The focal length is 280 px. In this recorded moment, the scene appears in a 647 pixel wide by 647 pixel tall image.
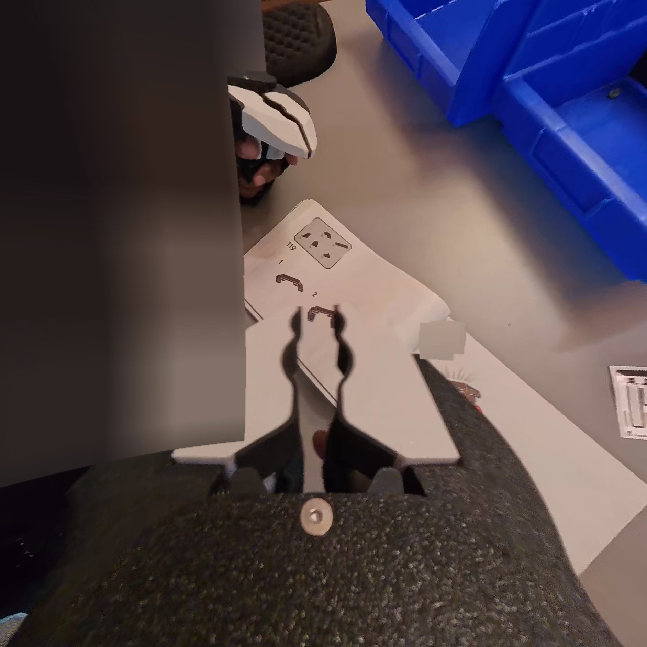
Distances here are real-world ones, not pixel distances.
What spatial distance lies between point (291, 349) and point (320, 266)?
19.1 centimetres

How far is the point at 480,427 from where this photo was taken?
71 millimetres

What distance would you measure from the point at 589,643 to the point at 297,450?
8.47 inches

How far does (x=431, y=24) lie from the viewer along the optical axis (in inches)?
13.58

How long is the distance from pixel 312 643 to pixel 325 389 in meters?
0.19

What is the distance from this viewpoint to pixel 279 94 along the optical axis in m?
0.24

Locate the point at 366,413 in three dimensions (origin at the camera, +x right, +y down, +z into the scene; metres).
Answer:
(0.011, 0.024, 0.074)

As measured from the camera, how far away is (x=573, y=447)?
8.16 inches

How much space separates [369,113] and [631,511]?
43.0cm

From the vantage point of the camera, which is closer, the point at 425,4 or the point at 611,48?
the point at 611,48

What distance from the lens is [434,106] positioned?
0.31 meters

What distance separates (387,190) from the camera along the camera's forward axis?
0.29 m

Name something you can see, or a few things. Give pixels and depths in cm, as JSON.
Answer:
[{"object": "open instruction booklet", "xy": [348, 274], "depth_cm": 26.9}, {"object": "sticker sheet", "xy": [632, 401], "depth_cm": 20.9}]

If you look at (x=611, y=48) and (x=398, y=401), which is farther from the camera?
(x=611, y=48)

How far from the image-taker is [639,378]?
212 mm

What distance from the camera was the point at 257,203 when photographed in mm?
316

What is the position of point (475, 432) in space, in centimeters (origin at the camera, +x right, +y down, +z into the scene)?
(3.8, 2.8, 7.0)
